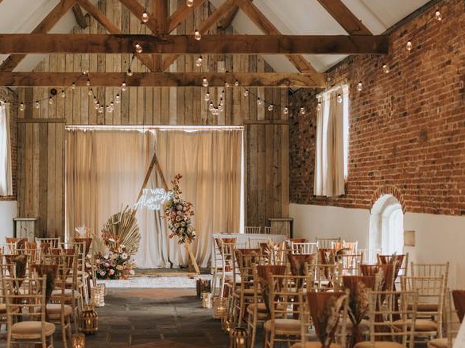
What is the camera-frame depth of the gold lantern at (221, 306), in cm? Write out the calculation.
Edge pixels: (221, 296), (217, 319)
True span parallel to the image plane ≈ 31.2 cm
Span in the image = √((221 - 217)² + (319 - 296)²) = 23 px
Focal length ≈ 660 px
Depth = focal length × true span / span in the image = 660 × 31.2 / 23 = 895.3 cm
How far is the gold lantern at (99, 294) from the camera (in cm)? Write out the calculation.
Edge pixels: (98, 282), (98, 307)
True span parallel to the image plane ≈ 37.5 cm
Span in the image = 307 - 282 = 25 px
Depth = focal length × true span / span in the image = 660 × 37.5 / 25 = 990.0 cm
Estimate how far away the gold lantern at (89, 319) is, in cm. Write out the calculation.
Edge pixels: (88, 304), (90, 335)
True span parallel to the image plane ≈ 37.0 cm
Span in the image = √((90 - 88)² + (335 - 304)²) = 31 px
Depth = focal length × true span / span in the image = 660 × 37.0 / 31 = 787.7 cm
